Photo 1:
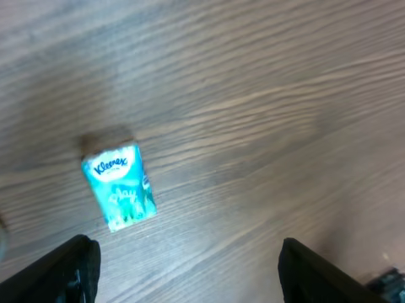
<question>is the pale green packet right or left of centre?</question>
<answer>left</answer>
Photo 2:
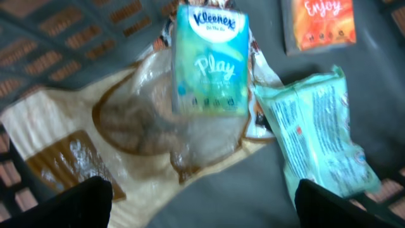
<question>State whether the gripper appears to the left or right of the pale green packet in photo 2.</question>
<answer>left</answer>
